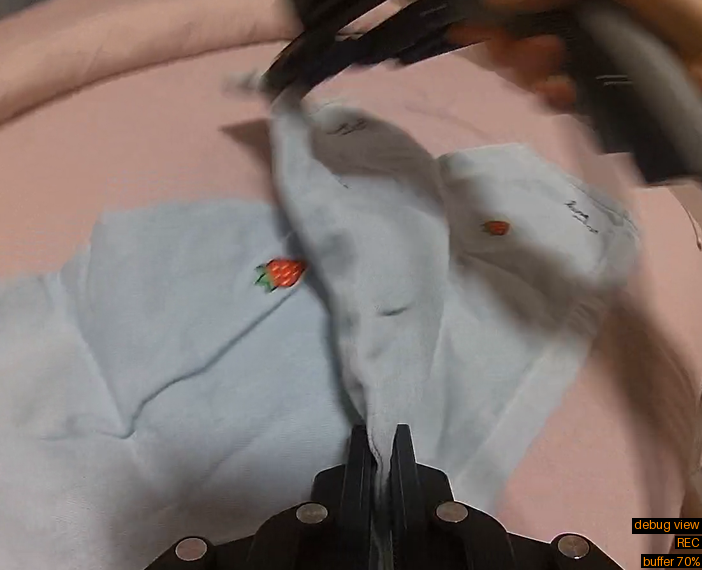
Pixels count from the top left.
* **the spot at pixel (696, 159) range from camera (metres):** 0.076
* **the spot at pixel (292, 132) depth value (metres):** 0.210
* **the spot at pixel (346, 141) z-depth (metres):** 0.227
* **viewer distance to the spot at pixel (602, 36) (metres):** 0.083
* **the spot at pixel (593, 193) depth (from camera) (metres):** 0.289
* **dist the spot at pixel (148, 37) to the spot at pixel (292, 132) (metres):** 0.311
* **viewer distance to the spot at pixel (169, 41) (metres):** 0.361
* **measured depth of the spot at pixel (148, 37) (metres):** 0.339
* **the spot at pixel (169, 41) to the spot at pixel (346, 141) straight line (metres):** 0.321
